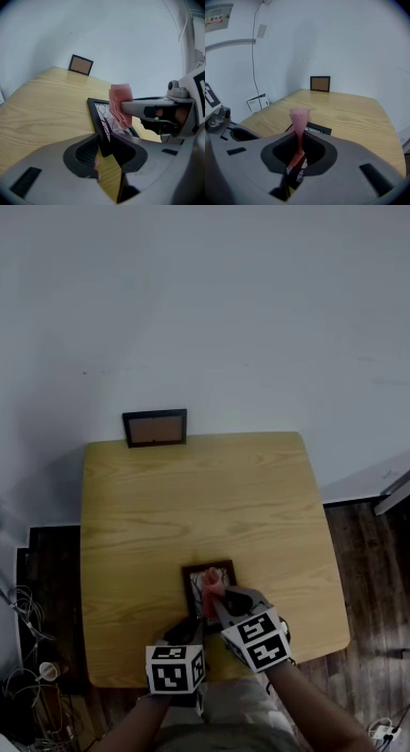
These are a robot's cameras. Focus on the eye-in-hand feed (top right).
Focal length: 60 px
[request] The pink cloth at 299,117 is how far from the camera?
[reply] 3.9 inches
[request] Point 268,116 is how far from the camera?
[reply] 9.0 inches
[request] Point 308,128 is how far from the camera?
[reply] 6.4 inches
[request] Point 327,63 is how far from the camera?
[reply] 13.8 inches
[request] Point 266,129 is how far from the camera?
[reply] 6.6 inches
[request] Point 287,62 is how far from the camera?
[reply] 19.3 inches
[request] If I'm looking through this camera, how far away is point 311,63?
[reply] 15.9 inches
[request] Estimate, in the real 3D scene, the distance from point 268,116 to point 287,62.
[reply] 20.3 inches
